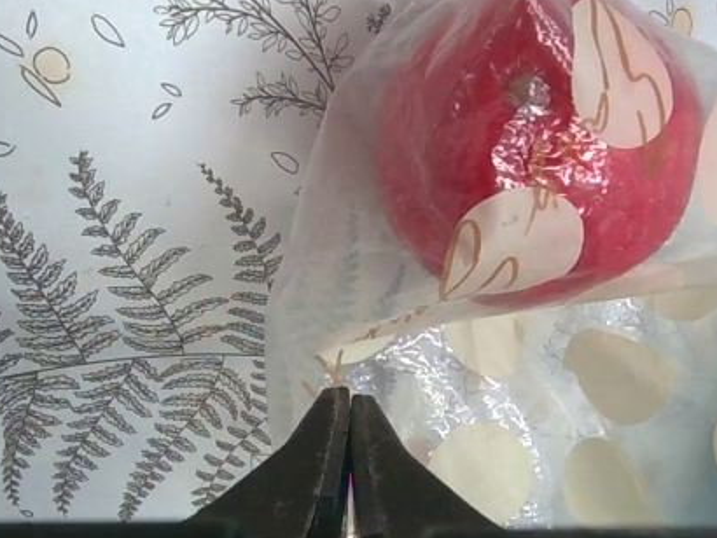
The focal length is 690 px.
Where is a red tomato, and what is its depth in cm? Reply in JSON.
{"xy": [480, 119], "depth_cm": 12.5}
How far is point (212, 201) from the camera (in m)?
0.17
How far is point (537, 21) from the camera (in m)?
0.12
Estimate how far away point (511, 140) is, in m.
0.12
